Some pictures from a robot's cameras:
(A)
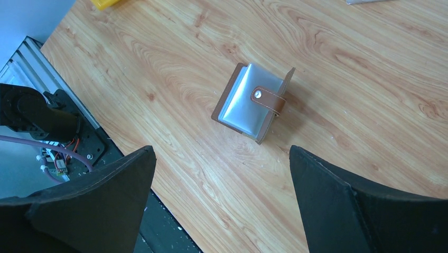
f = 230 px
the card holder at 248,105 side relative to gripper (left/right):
Right
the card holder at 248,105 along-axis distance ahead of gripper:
6.0 in
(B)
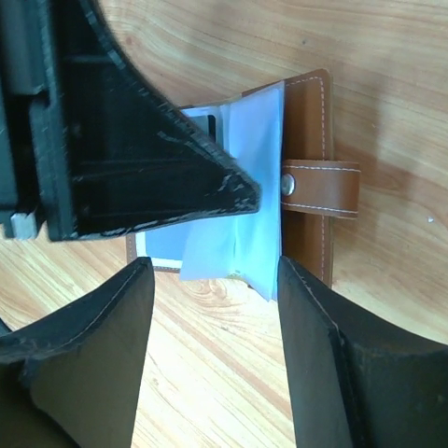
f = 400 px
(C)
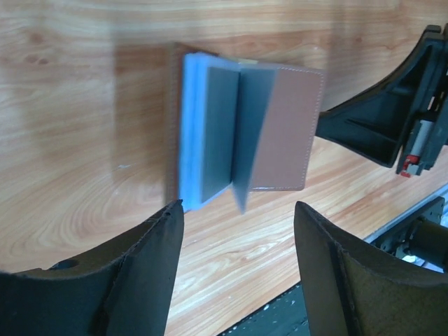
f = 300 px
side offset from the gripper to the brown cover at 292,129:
1.7 in to the right
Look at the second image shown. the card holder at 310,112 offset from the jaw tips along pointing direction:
2.4 in
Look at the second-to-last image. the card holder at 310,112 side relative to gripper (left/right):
Right
